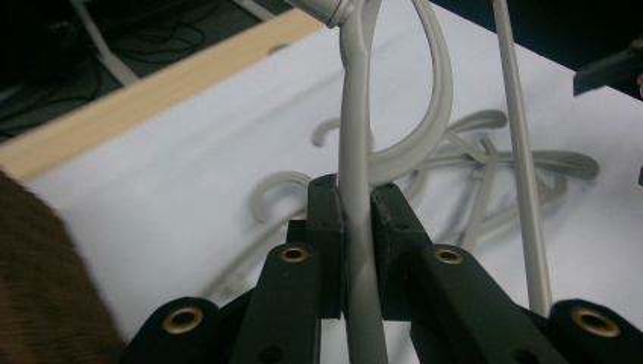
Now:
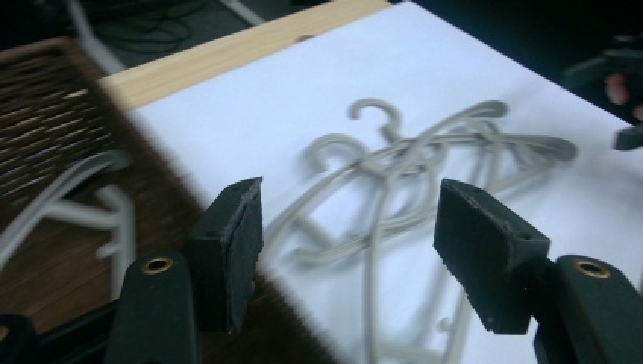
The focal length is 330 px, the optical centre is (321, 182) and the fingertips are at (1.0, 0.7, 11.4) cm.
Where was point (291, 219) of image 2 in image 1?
[223, 284]
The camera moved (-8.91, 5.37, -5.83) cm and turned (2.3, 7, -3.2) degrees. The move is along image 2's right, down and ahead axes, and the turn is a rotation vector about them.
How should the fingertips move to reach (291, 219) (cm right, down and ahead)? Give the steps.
Same point in image 1: (223, 284)
Lens distortion: small
With the camera's turn undone = (223, 284) rotated by (-2.3, -7, 3.2) degrees = (169, 297)
Shift in x = 169 - 291 = -122 px
Pixels from centre = 169 - 321 = -152 px
Depth = (focal length × move right - pixels from centre × move ahead) / shift = (330 × (-8.91) - (-152) × (-5.83)) / (-122) = (-2940.3 - 886.16) / (-122) = -3826.46 / (-122) = 31.4 cm
Right of the camera = (x - centre x) × depth / focal length = (291 - 321) × 31.4 / 330 = -2.9 cm
Down from the camera = (y - centre y) × depth / focal length = (219 - 182) × 31.4 / 330 = 3.5 cm
Offset = (right, down, depth) - fingertips = (-2.9, 3.5, 31.4) - (1.0, 0.7, 11.4) = (-3.9, 2.8, 20.0) cm
If I closed now, would that point be between the fingertips? no
